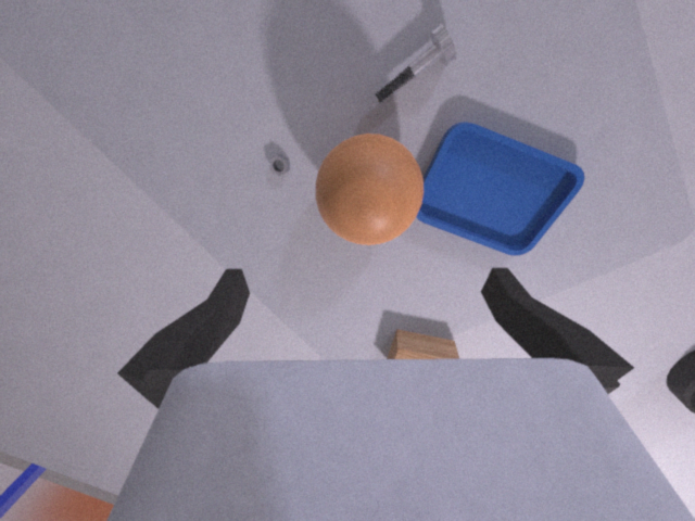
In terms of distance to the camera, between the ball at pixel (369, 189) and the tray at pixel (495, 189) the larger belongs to the tray.
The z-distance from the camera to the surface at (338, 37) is 164 millimetres.
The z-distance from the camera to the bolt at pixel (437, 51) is 151 millimetres.
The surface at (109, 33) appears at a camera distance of 177 millimetres.
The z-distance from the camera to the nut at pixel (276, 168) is 204 millimetres.
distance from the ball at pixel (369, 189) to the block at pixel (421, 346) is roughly 171 millimetres
